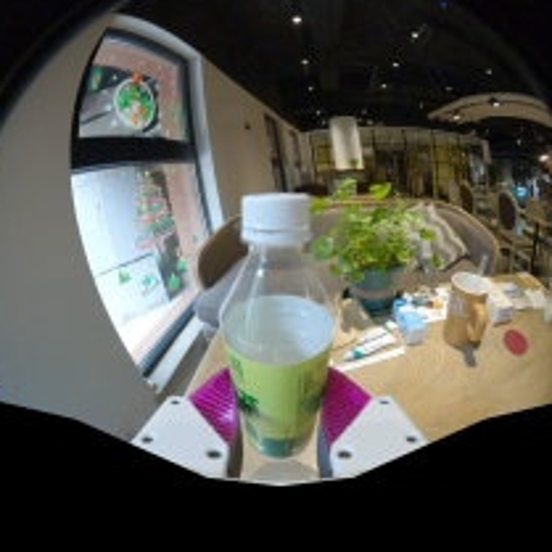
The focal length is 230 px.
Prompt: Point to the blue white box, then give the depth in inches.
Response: (410, 318), 16 inches

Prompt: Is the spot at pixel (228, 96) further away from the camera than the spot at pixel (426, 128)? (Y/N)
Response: N

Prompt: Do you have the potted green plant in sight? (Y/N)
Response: Y

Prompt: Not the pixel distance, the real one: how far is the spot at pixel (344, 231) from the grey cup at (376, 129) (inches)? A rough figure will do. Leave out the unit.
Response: no grey cup visible

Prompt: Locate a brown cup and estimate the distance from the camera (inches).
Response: (466, 310), 12 inches

